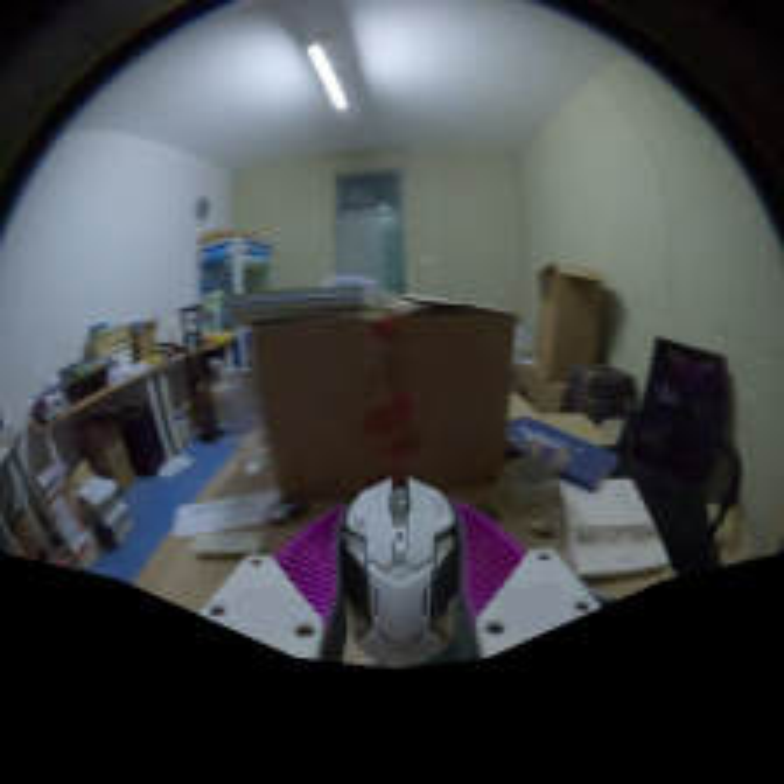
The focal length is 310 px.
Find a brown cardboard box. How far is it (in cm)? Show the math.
Pixel: (348, 404)
Opposite edges: (265, 415), (505, 388)
Apparent size = sqrt((505 - 265)**2 + (415 - 388)**2) = 242 px
True size ~ 38.9 cm
Depth = focal length * true size / apparent size = 310 * 38.9 / 242 = 49.8 cm
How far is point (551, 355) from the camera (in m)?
1.963
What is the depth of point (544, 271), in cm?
195.9
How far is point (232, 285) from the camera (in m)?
2.865
